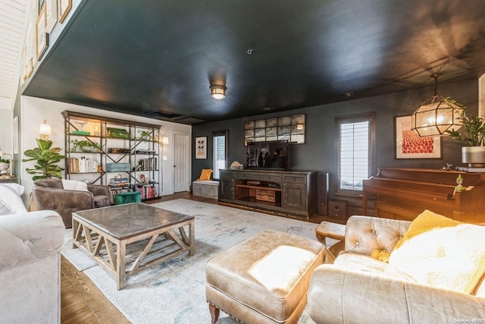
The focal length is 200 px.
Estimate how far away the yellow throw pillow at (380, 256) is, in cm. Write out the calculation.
Edge pixels: (371, 252), (389, 258)
Actual span ≈ 13.4 cm
Apparent span = √((389 - 371)² + (258 - 252)²) = 19 px
Distance from the camera = focal length · actual span / apparent span = 200 · 13.4 / 19 = 141.1 cm
